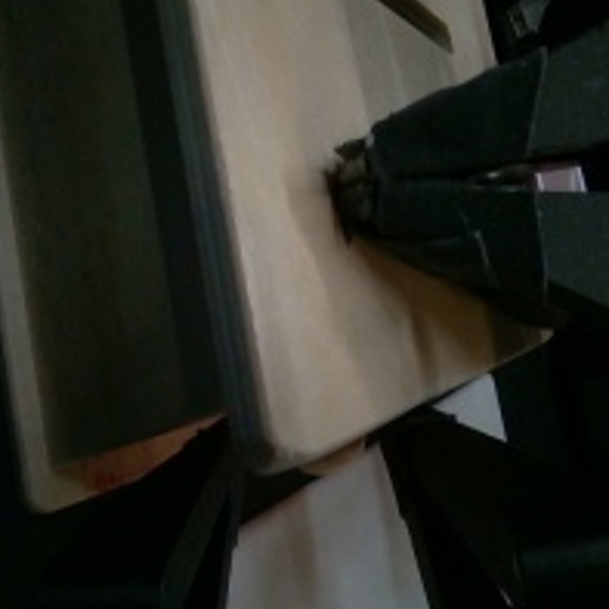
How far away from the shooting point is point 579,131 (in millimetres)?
77

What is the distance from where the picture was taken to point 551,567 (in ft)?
0.229

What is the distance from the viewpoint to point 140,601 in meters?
0.068

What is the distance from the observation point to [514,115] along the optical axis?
0.077 m

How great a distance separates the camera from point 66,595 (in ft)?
0.226

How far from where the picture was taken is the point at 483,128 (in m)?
0.078

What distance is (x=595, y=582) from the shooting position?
0.070 m

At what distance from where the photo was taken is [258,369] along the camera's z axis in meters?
0.066

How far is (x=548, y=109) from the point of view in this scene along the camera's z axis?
0.252 feet
